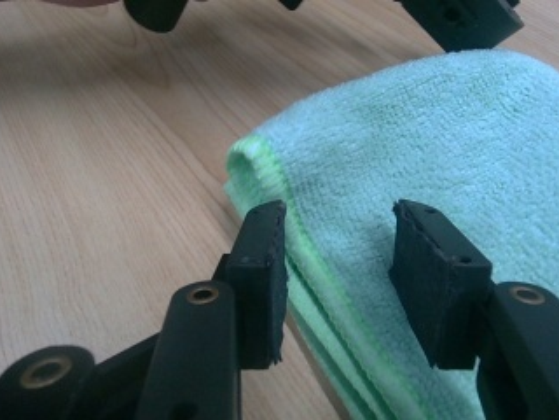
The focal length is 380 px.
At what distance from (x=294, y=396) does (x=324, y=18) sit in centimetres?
18.0

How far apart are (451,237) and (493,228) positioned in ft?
0.085

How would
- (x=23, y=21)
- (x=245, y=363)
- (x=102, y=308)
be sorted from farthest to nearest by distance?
(x=23, y=21), (x=102, y=308), (x=245, y=363)

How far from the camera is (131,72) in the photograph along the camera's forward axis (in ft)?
0.621

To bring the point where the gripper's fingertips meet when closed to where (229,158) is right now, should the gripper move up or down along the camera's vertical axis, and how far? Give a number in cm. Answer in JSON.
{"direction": "up", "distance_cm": 2.2}

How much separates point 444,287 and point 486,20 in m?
0.105

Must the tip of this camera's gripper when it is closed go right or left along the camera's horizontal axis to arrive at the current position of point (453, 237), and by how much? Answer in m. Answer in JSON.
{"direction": "right", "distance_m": 0.019}

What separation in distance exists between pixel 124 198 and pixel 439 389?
0.405 feet

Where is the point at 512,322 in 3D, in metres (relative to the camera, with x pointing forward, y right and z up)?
(0.057, 0.037, -0.018)

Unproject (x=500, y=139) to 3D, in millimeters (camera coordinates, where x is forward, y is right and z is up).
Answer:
(122, 74, 24)

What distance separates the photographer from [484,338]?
6.6 centimetres

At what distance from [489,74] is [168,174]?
0.406 ft

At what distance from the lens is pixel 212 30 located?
0.201 meters

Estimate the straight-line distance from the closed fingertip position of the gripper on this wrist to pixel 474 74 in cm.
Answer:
7.5

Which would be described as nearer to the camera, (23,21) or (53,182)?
(53,182)

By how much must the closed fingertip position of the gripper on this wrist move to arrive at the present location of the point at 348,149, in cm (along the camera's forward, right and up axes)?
(0.4, 0.4, 2.5)

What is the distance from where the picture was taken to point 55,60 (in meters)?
0.202

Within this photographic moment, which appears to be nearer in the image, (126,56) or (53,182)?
(53,182)

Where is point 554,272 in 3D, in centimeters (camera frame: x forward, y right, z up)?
(8.6, 6.7, -1.5)

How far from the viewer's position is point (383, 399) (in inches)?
3.24

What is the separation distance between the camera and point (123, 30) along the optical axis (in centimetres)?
21.0

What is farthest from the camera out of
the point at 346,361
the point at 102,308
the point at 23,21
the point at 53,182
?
the point at 23,21

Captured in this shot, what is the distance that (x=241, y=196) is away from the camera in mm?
126

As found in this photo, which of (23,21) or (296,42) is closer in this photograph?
(296,42)

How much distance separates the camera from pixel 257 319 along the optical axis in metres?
0.073

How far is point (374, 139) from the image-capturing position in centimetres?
12.3

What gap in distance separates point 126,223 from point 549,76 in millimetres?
160
